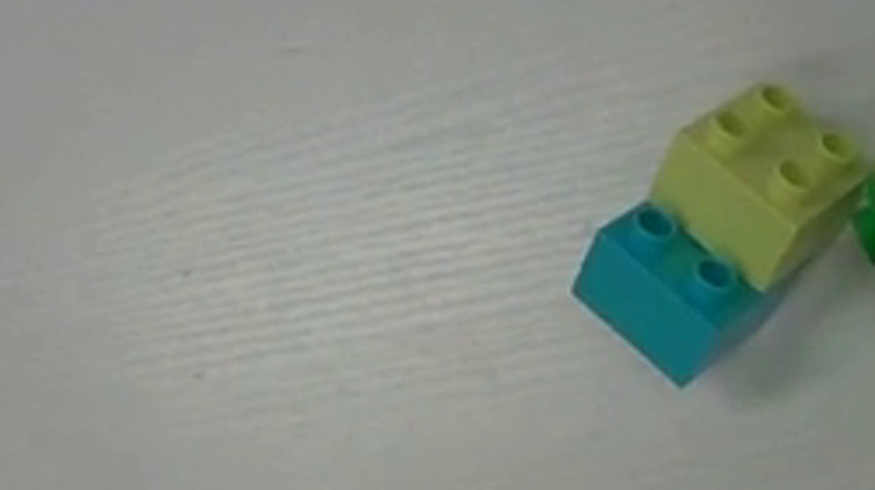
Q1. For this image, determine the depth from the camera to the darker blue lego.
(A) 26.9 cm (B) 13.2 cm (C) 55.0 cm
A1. (A)

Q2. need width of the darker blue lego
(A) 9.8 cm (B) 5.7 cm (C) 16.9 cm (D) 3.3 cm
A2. (D)

